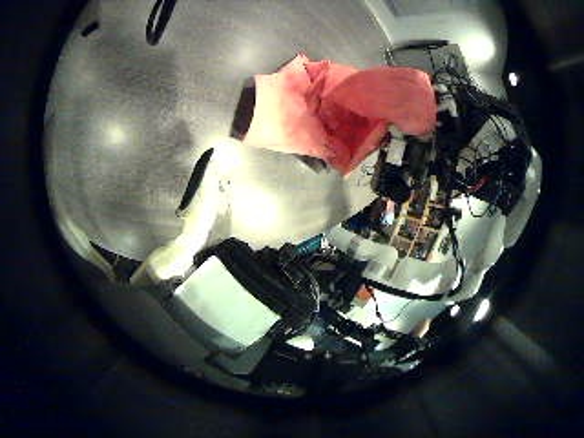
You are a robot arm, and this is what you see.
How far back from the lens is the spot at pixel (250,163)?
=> The spot at pixel (250,163) sits about 24.2 centimeters away.
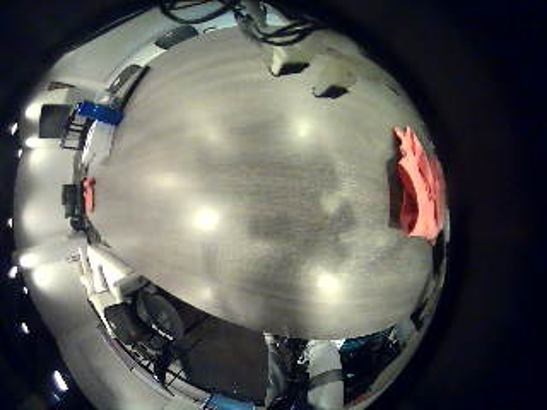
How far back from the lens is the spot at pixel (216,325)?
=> The spot at pixel (216,325) sits about 124.2 centimeters away.
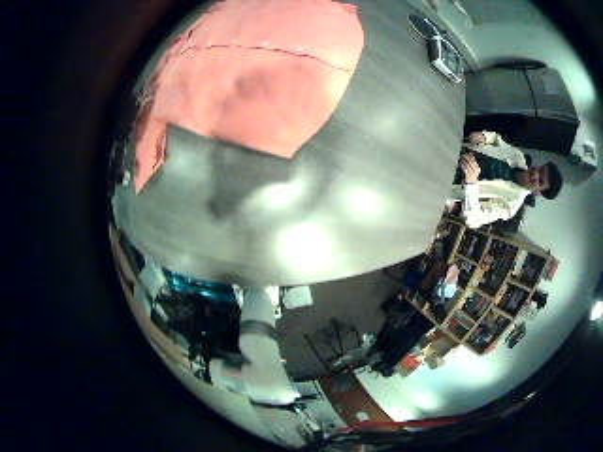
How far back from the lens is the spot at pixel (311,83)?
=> The spot at pixel (311,83) sits about 20.9 centimeters away.
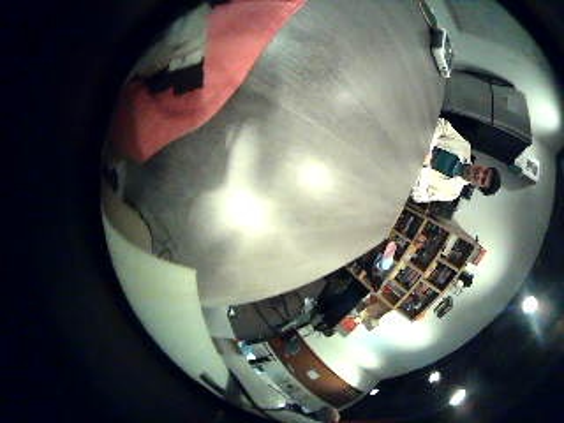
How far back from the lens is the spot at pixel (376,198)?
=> The spot at pixel (376,198) sits about 28.7 centimeters away.
